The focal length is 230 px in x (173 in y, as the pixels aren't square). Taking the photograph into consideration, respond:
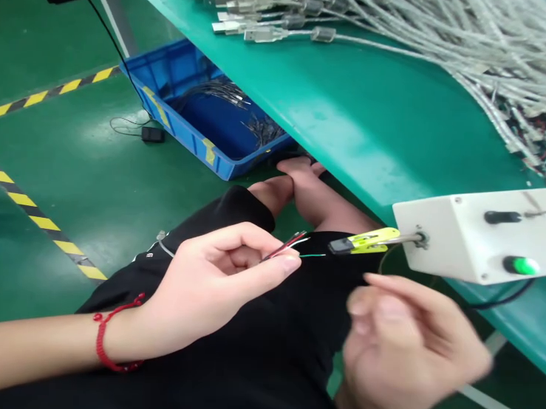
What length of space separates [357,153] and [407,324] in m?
0.202

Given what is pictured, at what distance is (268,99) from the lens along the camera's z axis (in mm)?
246

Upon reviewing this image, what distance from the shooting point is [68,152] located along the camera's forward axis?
0.776m

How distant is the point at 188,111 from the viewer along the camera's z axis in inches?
35.94

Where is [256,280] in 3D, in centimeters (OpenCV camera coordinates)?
(-1.2, 6.8, 15.9)

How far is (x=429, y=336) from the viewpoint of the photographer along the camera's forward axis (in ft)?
0.589

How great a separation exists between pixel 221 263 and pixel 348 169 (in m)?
0.180

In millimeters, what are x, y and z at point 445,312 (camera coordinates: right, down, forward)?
(108, 91, 170)

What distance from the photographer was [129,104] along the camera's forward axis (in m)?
0.892

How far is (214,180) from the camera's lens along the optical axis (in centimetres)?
91.9

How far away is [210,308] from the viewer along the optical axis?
0.501ft

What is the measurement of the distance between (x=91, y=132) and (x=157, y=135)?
25.9 cm

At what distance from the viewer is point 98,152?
0.803m

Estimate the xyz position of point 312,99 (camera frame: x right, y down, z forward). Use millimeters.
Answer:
(42, -155, 262)

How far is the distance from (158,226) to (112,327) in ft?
2.348

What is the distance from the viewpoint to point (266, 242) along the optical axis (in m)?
0.175
